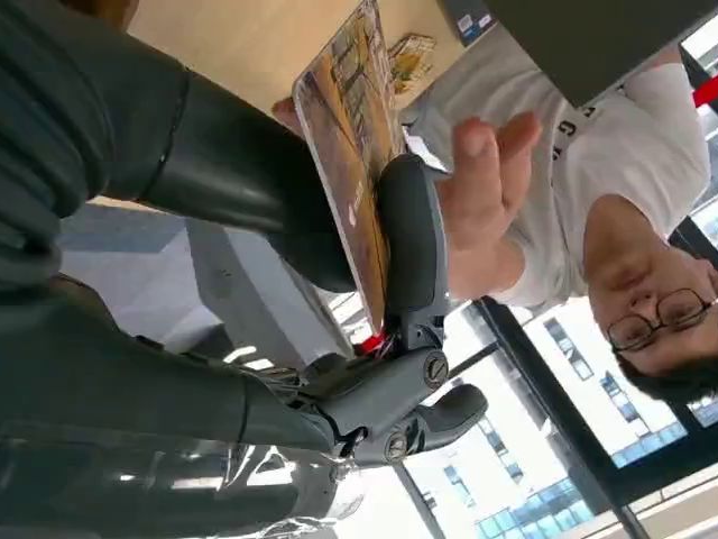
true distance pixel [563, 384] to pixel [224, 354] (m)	2.30
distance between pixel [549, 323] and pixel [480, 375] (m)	0.74
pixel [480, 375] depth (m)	3.68
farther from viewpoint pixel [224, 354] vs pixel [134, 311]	pixel [224, 354]
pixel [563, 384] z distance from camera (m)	3.14
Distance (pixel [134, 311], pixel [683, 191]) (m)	2.48
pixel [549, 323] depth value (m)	3.21
